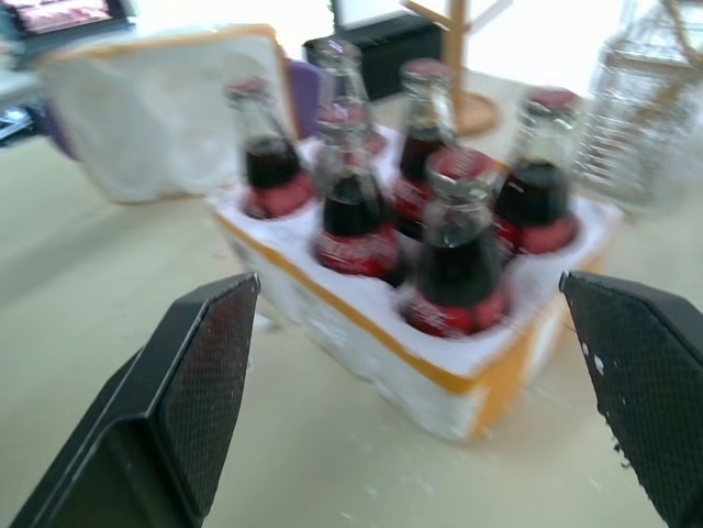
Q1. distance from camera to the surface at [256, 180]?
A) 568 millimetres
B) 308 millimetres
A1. B) 308 millimetres

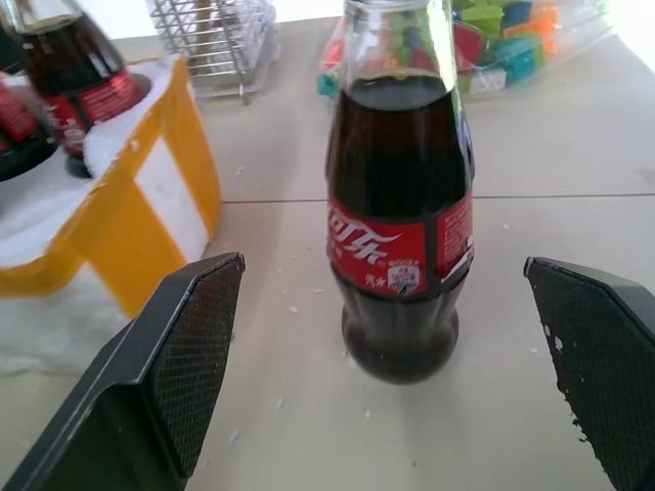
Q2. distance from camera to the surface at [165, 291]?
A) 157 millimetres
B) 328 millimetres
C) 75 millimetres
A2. C) 75 millimetres

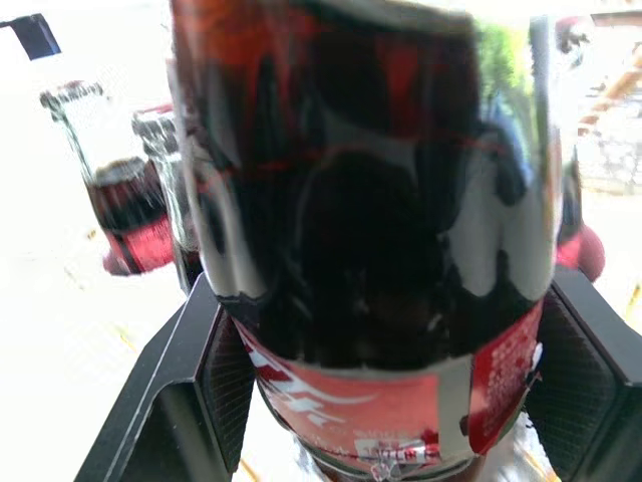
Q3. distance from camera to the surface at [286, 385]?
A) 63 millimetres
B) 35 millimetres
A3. A) 63 millimetres

